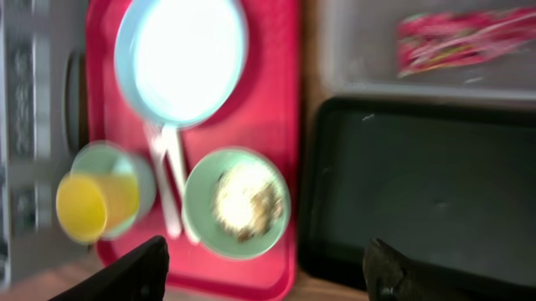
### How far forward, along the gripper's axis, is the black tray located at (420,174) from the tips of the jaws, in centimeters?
I'd say 17 centimeters.

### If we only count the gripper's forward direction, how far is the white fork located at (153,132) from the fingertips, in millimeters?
It's 268 millimeters.

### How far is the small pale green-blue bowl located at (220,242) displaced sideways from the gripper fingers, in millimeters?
Best guess: 52 millimeters to the left.

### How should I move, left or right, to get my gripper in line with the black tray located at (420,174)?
That's right.

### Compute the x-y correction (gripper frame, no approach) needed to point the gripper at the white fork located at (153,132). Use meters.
The gripper should go 0.15 meters to the left and 0.06 meters down.

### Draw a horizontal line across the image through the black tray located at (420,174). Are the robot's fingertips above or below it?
In the image, the robot's fingertips are below the black tray located at (420,174).

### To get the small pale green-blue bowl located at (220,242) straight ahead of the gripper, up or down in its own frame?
Shift down.

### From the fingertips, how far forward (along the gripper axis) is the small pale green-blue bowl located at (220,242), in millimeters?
Around 167 millimeters to go.

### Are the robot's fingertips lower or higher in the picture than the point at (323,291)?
In the picture, the robot's fingertips appear higher than the point at (323,291).

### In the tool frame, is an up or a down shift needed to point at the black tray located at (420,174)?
Shift down.

